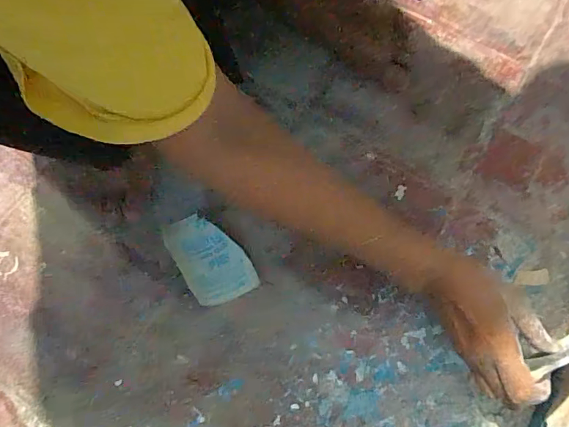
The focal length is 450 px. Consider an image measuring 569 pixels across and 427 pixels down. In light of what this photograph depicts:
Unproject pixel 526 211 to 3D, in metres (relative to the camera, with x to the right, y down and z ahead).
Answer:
(0.260, -0.002, 0.485)

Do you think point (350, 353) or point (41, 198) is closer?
point (350, 353)

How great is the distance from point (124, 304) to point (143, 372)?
0.228ft

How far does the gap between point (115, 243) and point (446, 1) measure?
0.499 meters

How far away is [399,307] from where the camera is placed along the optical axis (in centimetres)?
44.9

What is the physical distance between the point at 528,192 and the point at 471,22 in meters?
0.234

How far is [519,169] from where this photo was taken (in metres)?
0.500

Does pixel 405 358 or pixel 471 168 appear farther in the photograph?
pixel 471 168

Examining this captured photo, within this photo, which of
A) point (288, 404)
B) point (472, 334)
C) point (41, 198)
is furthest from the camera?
point (41, 198)

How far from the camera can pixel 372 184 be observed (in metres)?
0.493

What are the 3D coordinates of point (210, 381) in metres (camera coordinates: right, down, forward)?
(-0.071, 0.159, 0.429)

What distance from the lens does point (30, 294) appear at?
0.457m

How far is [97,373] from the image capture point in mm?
433

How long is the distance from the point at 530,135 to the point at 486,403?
298 mm

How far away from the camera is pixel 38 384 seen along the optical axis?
1.393ft

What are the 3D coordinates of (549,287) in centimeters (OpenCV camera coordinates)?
(26.6, 7.5, 45.3)

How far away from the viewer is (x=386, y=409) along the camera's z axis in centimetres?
41.7

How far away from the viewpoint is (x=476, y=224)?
482 millimetres

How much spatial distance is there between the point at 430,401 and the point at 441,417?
1.7cm

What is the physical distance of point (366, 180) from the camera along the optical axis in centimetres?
49.4

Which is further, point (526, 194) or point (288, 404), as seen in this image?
point (526, 194)

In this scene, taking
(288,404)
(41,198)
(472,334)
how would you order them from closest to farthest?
(472,334), (288,404), (41,198)
